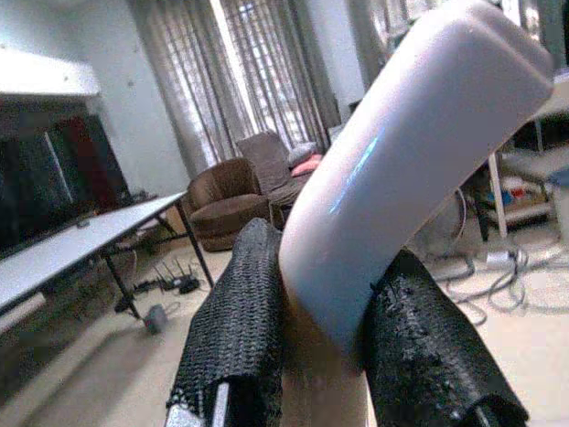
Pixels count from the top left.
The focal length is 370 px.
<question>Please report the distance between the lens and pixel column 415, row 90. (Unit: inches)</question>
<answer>2.5</answer>
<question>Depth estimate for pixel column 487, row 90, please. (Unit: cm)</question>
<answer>6.1</answer>
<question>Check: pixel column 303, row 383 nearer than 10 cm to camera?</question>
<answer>yes</answer>
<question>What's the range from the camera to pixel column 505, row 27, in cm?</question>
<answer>6.2</answer>
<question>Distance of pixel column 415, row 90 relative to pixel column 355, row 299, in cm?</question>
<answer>3.9</answer>
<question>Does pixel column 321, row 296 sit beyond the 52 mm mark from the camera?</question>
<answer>yes</answer>
